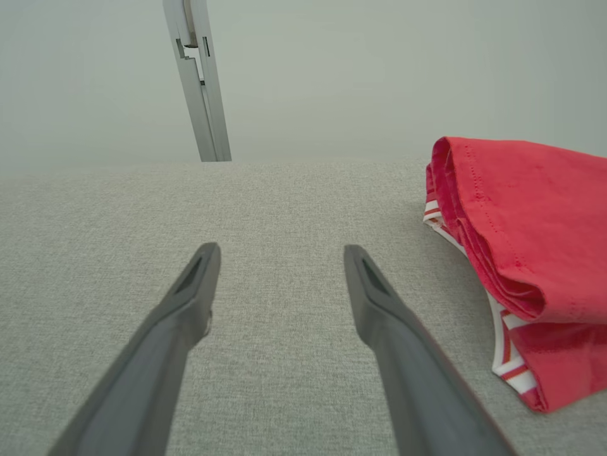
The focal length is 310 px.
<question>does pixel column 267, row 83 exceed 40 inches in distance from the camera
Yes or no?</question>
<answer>No.</answer>
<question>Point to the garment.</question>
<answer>column 561, row 253</answer>
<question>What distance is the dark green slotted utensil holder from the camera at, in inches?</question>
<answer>Dark green slotted utensil holder not found.</answer>
